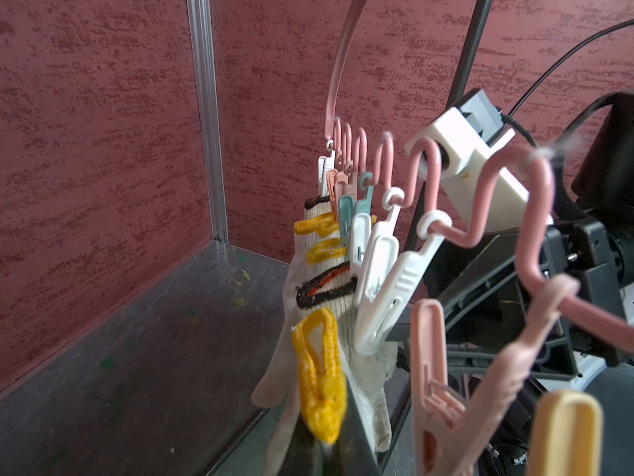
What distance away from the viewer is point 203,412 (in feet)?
1.439

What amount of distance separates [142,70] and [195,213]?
13.25 inches

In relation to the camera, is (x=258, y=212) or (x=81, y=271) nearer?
(x=81, y=271)

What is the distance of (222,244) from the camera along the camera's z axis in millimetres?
815

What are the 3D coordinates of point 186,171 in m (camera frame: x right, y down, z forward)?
(-0.334, -0.161, 0.701)

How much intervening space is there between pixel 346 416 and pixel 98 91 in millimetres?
613

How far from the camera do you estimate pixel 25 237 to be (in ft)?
1.398

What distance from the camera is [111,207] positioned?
0.538 m

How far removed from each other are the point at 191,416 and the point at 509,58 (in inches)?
30.73

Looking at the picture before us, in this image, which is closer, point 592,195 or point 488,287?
point 488,287

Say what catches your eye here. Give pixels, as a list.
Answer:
- white clothespin [386, 296]

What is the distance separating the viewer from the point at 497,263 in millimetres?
124

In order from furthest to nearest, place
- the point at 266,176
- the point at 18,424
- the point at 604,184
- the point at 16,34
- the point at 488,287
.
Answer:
the point at 266,176, the point at 18,424, the point at 16,34, the point at 604,184, the point at 488,287

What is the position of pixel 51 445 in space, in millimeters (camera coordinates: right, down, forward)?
(-370, 271, 389)

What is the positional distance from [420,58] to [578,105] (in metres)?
0.288

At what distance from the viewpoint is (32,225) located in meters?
0.429

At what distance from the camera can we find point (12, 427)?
0.402 m

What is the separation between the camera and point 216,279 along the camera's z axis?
2.277ft
